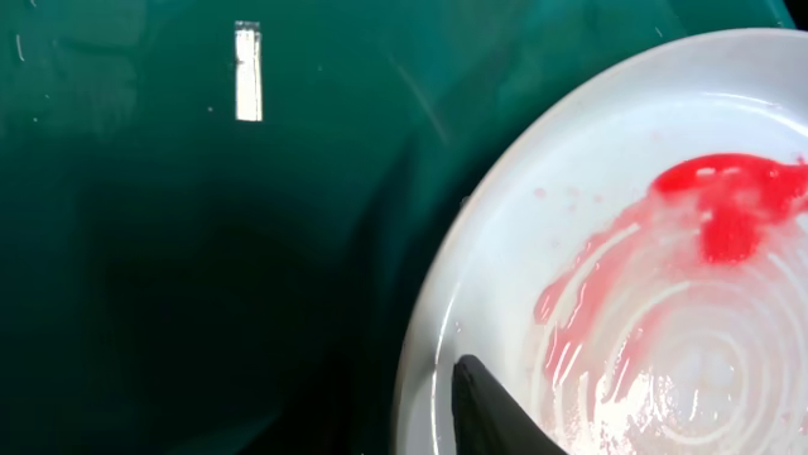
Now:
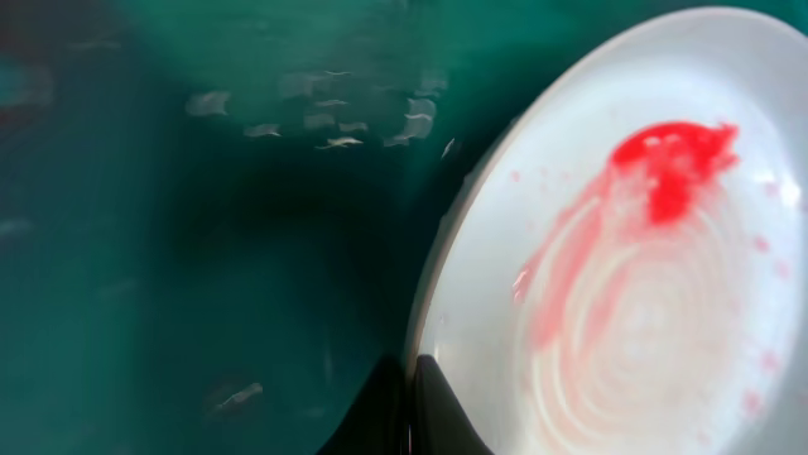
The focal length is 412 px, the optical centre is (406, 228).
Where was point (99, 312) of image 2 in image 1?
out of view
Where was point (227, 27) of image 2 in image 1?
out of view
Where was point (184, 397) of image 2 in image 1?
out of view
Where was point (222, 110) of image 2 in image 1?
out of view
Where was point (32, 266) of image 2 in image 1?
out of view
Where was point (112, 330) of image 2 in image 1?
out of view
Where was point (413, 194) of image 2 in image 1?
[158, 208]
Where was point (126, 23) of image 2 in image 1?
out of view
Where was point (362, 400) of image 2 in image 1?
on the gripper
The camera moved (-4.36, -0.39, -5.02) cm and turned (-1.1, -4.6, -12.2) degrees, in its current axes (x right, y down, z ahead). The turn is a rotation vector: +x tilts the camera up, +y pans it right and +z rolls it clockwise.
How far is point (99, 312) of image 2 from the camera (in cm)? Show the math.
Match in image 1: out of view, so can't triangulate
Depth by eye ≈ 12.4 cm
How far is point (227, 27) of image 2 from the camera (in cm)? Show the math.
Match in image 1: out of view, so can't triangulate
Depth by eye ≈ 11.5 cm
